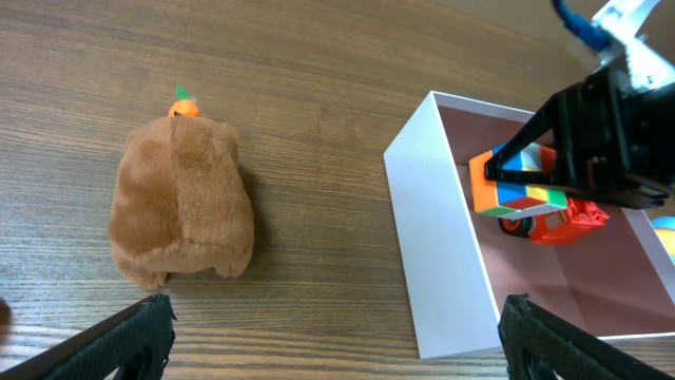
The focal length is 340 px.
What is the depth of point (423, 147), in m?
0.268
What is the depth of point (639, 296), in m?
0.277
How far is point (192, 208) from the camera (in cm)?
17.8
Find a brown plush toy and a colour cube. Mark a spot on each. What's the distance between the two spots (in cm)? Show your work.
Brown plush toy: pixel (181, 217), depth ≈ 17.7 cm
Colour cube: pixel (509, 201), depth ≈ 26.3 cm
Gap across the image ≈ 21.4 cm
Depth gap = 26.3 − 17.7 = 8.6 cm
Distance = √(gap across the image² + depth gap²) = √(21.4² + 8.6²) = 23.1 cm
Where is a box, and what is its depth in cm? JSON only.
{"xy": [598, 280], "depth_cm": 31.0}
